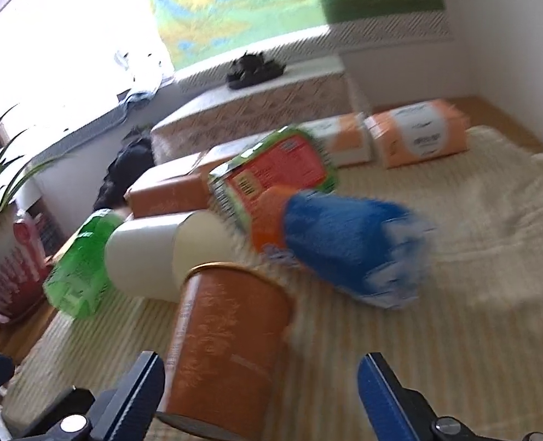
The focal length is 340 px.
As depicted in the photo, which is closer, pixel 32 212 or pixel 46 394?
pixel 46 394

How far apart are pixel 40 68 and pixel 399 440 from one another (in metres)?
2.911

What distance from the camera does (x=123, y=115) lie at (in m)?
1.861

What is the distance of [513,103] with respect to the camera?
1109mm

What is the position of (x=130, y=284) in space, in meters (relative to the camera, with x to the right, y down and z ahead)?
(-0.122, 0.052, 0.268)

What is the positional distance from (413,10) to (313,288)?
5.572 feet

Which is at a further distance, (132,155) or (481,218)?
(132,155)

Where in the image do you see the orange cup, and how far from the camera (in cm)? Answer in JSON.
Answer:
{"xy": [225, 354], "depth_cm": 15.5}

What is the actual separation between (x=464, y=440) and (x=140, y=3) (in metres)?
2.064

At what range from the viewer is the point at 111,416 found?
70 millimetres

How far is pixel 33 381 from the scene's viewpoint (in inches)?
9.64

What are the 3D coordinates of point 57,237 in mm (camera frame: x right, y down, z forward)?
(-1802, 90, 2439)

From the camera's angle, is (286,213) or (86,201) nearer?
(286,213)

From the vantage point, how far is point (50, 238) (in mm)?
2368

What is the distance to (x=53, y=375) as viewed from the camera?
248mm

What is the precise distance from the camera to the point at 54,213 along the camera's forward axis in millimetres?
2432

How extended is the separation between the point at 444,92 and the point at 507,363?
1775 millimetres

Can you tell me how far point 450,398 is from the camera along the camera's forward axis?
0.145 meters
